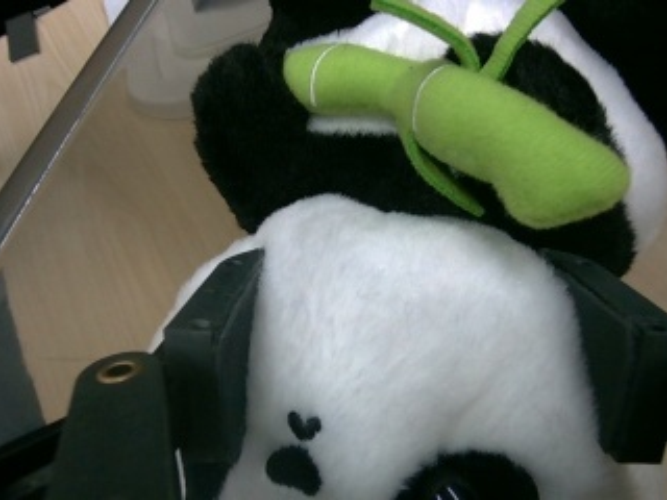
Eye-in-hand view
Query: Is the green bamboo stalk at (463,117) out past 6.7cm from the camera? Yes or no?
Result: Yes
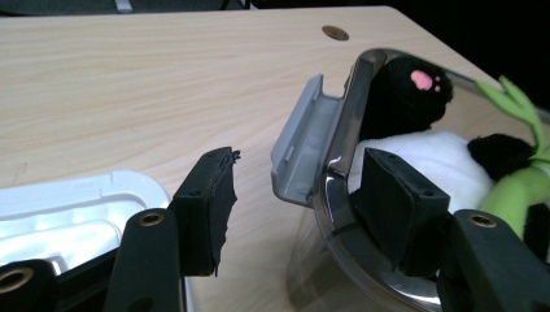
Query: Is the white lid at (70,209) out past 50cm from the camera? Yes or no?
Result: No
